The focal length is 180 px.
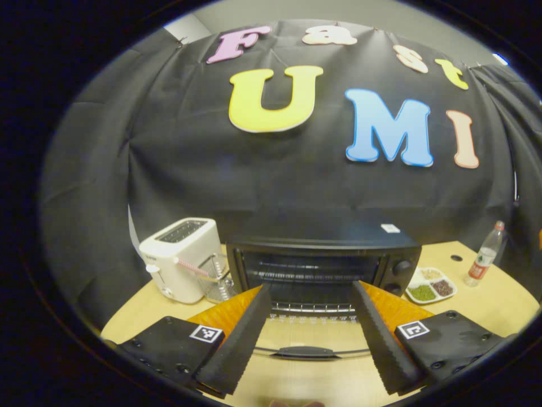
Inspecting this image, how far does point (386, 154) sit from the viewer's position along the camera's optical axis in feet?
1.622

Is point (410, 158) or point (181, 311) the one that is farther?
point (410, 158)

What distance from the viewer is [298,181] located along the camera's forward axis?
1.889ft

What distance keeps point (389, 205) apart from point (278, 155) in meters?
0.430

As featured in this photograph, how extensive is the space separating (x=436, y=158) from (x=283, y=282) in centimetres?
72.3

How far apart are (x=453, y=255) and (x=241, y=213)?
85.6 cm

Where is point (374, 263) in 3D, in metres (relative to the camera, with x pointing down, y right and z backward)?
(0.134, 0.195, -0.289)

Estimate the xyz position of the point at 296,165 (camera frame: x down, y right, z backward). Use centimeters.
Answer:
(-13.8, 8.0, -56.5)

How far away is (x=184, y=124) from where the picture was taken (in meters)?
0.595

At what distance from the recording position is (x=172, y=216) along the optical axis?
702 millimetres

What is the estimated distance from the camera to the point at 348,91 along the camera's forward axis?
47.0cm

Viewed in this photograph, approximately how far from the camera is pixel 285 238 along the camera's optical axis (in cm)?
32.5

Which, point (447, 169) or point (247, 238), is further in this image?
point (447, 169)

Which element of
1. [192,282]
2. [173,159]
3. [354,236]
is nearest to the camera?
[354,236]

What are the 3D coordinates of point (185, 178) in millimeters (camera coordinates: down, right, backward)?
(-107, -337, -644)

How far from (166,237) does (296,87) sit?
0.646 m

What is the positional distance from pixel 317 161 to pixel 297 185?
11.0 cm

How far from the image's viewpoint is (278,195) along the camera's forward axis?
600mm

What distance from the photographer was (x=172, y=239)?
0.399 meters

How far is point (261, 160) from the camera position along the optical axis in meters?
0.582

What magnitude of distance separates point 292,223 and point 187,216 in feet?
1.605

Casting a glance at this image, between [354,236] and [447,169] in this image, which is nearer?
[354,236]

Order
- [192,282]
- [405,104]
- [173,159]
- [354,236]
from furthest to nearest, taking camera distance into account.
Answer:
[173,159]
[405,104]
[192,282]
[354,236]
